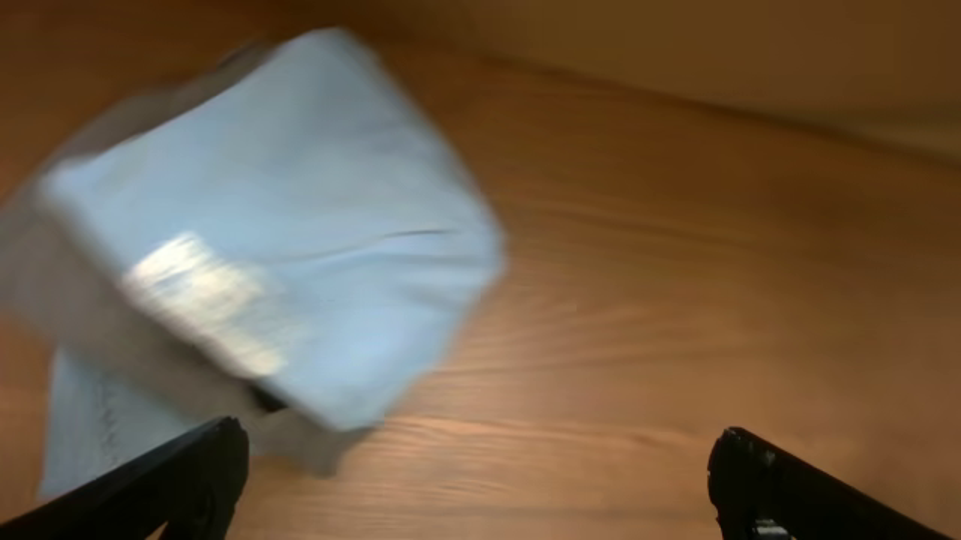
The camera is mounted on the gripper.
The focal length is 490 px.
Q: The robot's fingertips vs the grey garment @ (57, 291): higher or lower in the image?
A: Lower
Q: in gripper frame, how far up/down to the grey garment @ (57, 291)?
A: Down: 7.2 cm
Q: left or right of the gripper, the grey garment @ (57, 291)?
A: Left
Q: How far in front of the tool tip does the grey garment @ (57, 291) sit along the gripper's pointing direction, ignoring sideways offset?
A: About 19.3 cm
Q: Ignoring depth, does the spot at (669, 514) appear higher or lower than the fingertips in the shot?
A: Lower
